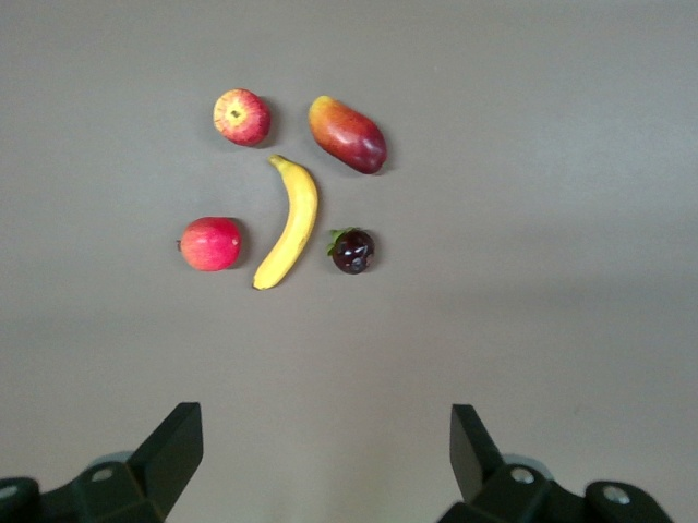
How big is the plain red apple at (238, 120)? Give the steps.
Real span: about 6.7 cm
Endpoints: (223, 136), (260, 99)
Span in the image = sqrt((260 - 223)^2 + (136 - 99)^2) = 52 px
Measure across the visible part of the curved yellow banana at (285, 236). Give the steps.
Real span: about 16.1 cm
Endpoints: (280, 279), (295, 164)
Span in the image = sqrt((295 - 280)^2 + (279 - 164)^2) = 116 px
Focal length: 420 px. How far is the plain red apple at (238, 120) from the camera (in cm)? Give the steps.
Distance = focal length * real span / span in the image = 420 * 6.7 / 52 = 54.1 cm
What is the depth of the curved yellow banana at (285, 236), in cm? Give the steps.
Distance = focal length * real span / span in the image = 420 * 16.1 / 116 = 58.3 cm
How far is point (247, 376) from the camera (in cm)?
65.7
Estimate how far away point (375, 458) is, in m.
0.663
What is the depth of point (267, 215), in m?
0.614
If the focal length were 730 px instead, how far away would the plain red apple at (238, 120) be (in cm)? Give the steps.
Distance = focal length * real span / span in the image = 730 * 6.7 / 52 = 94.1 cm
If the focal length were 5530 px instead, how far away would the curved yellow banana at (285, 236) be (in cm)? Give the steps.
Distance = focal length * real span / span in the image = 5530 * 16.1 / 116 = 767.5 cm
